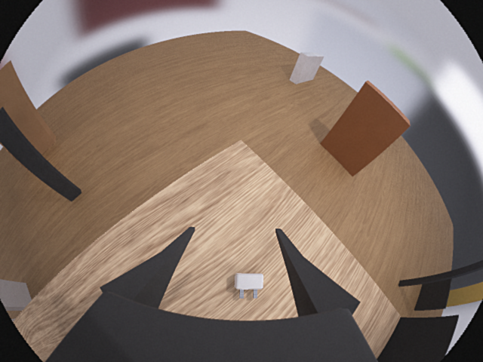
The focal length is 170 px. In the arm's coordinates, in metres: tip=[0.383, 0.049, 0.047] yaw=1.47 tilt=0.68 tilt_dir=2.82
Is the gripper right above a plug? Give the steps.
Plug: pixel (248, 283)
Going straight down, the gripper lands at: (226, 241)
Error right in the image: about 0.034 m
Error up in the image: about -0.068 m
Image right, in the arm's axes = (cos(yaw), sin(yaw)) = (cos(1.47), sin(1.47)) = (0.101, 0.995)
Image up, in the arm's axes = (-sin(yaw), cos(yaw)) = (-0.995, 0.101)
Move = error right * image right + error up * image up = 0.034 * (0.101, 0.995) + (-0.068) * (-0.995, 0.101) = (0.071, 0.027) m
Target = tip + move = (0.383, 0.049) + (0.071, 0.027) = (0.454, 0.076) m
Distance to move = sqrt(0.071^2 + 0.027^2) = 0.076 m
Lined up (within 0.02 m)? 0.076 >= 0.02, so no
